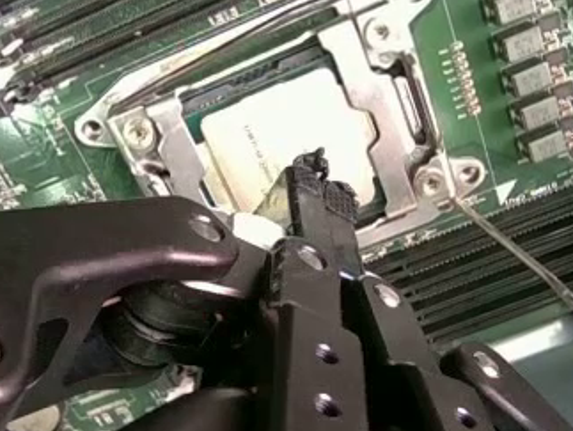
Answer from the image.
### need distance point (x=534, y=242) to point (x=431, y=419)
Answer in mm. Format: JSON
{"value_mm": 141}

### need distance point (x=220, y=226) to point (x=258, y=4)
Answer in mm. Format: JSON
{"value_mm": 85}

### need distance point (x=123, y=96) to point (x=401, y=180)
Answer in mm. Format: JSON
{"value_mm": 80}

